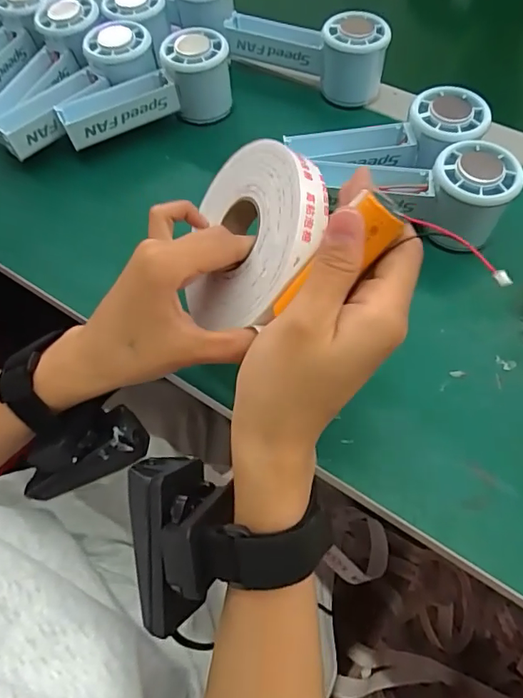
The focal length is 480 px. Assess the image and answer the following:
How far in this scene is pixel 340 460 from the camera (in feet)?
0.955

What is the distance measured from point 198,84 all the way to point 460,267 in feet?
0.858

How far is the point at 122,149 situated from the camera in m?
0.407

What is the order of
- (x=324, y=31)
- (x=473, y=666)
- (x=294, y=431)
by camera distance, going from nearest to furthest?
(x=294, y=431)
(x=324, y=31)
(x=473, y=666)

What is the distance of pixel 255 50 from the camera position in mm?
422

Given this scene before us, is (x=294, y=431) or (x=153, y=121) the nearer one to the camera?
(x=294, y=431)

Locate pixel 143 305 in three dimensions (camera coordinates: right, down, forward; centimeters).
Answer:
(-5.8, -2.5, 24.5)

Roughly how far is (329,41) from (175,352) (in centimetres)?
31.4

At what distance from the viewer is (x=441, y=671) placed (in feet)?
2.131

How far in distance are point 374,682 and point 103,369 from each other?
552mm

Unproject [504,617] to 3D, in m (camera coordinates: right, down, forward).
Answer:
(0.325, 0.348, 0.663)

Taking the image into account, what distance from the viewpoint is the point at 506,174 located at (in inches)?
11.77

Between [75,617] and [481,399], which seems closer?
[75,617]

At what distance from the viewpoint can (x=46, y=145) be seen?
0.404 metres

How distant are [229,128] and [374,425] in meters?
0.300

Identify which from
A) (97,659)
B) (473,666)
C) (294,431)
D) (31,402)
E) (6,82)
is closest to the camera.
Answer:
(294,431)

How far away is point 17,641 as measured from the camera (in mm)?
222

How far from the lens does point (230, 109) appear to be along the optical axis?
423 mm

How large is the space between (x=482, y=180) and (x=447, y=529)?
214 millimetres

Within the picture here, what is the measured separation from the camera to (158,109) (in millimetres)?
400

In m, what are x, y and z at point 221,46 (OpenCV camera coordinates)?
(-0.032, -0.255, 0.376)

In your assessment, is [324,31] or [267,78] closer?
[324,31]

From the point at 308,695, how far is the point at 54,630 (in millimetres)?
114
